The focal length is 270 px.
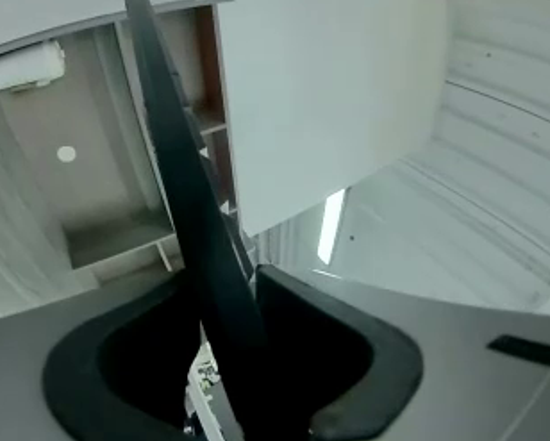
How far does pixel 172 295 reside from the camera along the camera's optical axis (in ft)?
0.282

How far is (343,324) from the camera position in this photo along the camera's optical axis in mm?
78

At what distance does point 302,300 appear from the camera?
0.090 m

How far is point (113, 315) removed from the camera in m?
0.070

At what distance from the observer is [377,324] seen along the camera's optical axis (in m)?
0.077

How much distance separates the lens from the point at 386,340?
0.071 m

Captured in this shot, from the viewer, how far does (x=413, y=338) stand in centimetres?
7.0

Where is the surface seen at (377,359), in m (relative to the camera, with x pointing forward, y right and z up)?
(0.065, 0.025, -0.034)

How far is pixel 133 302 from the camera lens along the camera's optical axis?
77 mm

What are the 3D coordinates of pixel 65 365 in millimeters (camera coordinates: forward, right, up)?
(50, -45, -37)

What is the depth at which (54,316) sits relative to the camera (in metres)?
0.063
